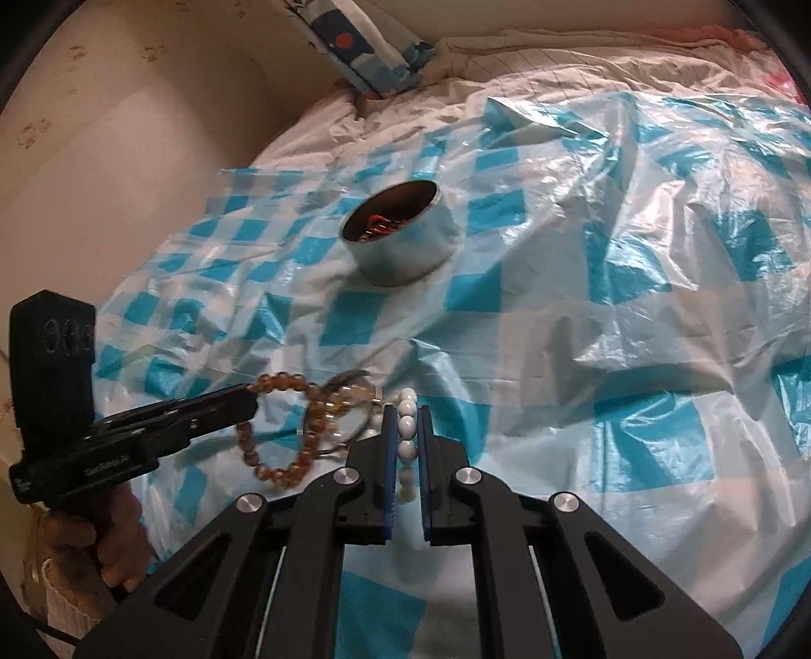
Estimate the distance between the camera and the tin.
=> 228 millimetres
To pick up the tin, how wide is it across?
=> 90 millimetres
